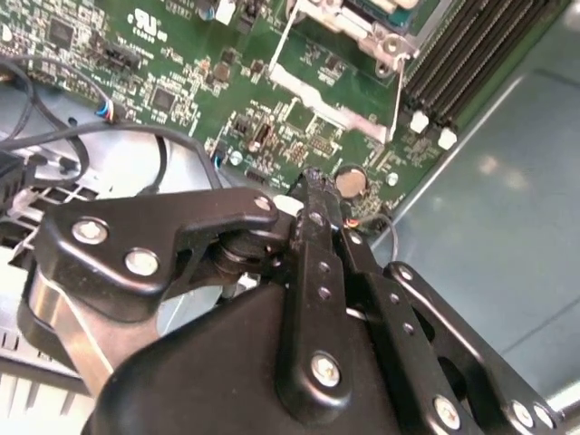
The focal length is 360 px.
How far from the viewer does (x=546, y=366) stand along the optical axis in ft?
0.388

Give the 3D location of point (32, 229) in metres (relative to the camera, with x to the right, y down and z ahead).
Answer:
(-0.142, 0.008, 0.197)

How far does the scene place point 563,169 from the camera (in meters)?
0.148

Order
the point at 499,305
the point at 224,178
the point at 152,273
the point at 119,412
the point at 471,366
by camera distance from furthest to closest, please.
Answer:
1. the point at 224,178
2. the point at 499,305
3. the point at 471,366
4. the point at 152,273
5. the point at 119,412

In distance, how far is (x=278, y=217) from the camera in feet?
0.387

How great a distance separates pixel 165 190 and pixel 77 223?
0.623ft

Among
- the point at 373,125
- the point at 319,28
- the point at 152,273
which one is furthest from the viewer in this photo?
the point at 373,125

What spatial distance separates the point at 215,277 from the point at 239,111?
12.9cm

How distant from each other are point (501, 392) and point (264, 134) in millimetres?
162

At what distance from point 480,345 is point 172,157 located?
0.204 metres

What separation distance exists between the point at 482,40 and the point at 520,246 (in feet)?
0.363

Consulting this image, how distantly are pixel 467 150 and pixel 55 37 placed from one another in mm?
233

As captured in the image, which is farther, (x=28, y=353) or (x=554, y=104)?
(x=28, y=353)

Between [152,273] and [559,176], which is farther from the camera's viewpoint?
[559,176]

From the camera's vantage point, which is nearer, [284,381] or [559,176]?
[284,381]

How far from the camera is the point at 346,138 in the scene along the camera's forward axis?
218 millimetres

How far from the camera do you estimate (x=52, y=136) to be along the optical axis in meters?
0.195

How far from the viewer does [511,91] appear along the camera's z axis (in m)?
0.193

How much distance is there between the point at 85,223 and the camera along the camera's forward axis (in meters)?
0.070

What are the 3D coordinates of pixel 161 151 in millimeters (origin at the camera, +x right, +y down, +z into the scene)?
(-79, -40, 225)

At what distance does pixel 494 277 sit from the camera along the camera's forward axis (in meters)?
0.156

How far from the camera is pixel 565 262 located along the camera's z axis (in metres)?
0.131

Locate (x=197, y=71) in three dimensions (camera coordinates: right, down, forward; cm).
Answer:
(-5.0, -7.9, 19.6)
